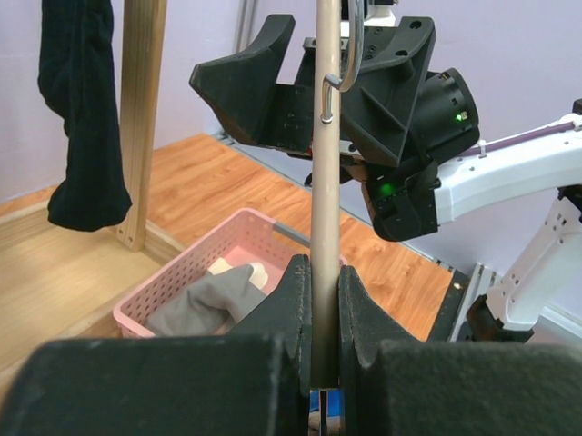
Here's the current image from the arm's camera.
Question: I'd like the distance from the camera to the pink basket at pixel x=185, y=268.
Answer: 59.7 centimeters

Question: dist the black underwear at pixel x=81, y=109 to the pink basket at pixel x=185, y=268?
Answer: 34.2 centimeters

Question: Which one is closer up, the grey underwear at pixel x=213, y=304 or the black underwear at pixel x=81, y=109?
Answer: the black underwear

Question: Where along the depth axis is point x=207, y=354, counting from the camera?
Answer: 3.5 centimeters

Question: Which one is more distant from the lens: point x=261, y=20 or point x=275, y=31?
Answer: point x=261, y=20

